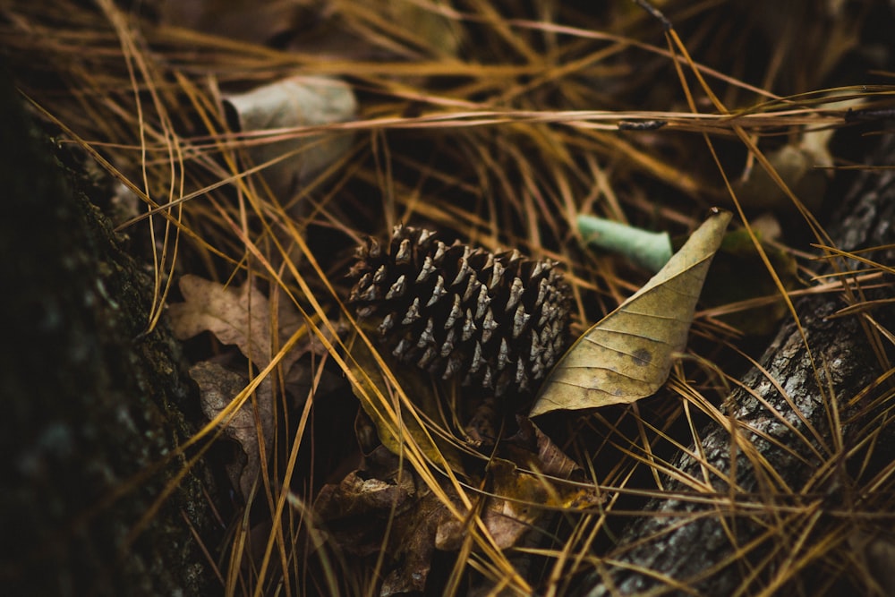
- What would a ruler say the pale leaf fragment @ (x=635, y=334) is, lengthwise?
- Approx. 9.0 centimetres.
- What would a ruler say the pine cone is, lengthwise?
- Approx. 7.3 centimetres.
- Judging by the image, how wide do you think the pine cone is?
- Approx. 4.3 centimetres.
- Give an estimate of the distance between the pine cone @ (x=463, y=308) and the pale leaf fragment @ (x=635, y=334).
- Approx. 5.6 centimetres.
